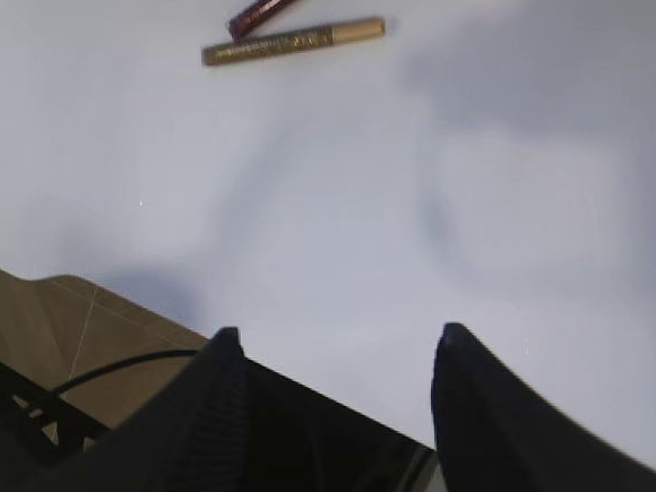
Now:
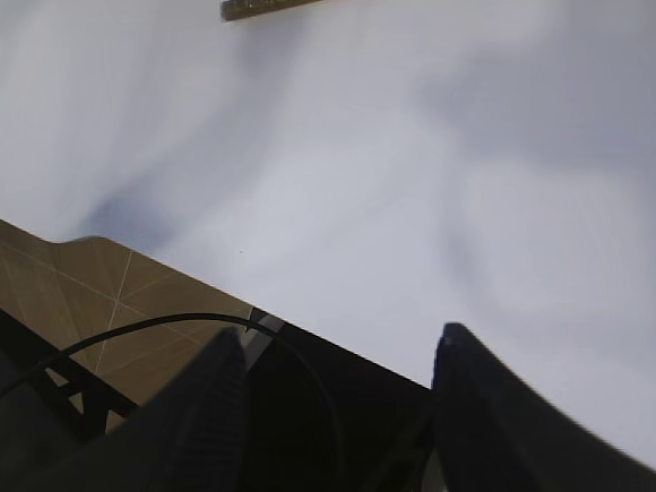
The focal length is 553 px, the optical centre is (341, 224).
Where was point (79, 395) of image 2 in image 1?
[54, 425]
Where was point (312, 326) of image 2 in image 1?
[291, 378]
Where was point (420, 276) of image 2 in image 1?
[400, 335]
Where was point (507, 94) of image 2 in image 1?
[491, 159]
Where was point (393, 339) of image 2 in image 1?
[372, 396]
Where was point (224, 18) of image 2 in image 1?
[205, 64]
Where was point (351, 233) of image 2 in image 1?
[332, 288]
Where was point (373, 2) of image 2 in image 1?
[359, 56]
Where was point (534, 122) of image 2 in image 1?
[517, 189]
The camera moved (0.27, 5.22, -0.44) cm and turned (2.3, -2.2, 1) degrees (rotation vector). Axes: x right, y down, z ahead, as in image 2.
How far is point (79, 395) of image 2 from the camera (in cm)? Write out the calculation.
Match in image 1: (54, 425)
Lens distortion: small
Corrected for the turn = (54, 425) rotated by (-2.3, 2.2, -1) degrees = (80, 451)
Parallax in y = 451 - 395 = 56 px
Pixels from centre = 451 - 224 = 227 px
Depth = (focal length * move down - pixels from centre * move ahead) / parallax = (553 * 5.22 - 227 * (-0.44)) / 56 = (2886.66 - (-99.88)) / 56 = 2986.54 / 56 = 53.3 cm
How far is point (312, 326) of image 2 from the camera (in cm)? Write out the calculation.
Match in image 1: (291, 378)
Lens distortion: small
Corrected for the turn = (291, 378) rotated by (-2.3, 2.2, -1) degrees = (315, 402)
Parallax in y = 402 - 326 = 76 px
Pixels from centre = 402 - 224 = 178 px
Depth = (focal length * move down - pixels from centre * move ahead) / parallax = (553 * 5.22 - 178 * (-0.44)) / 76 = (2886.66 - (-78.32)) / 76 = 2964.98 / 76 = 39.0 cm
